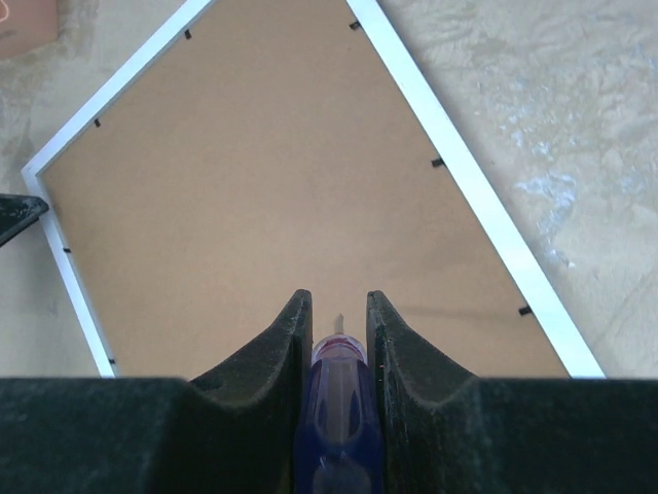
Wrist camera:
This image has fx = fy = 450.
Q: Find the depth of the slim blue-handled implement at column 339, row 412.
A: 103 millimeters
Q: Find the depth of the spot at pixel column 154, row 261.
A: 357 millimeters
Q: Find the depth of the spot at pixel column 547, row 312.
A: 241 millimeters
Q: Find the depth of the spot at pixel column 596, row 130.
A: 235 millimeters
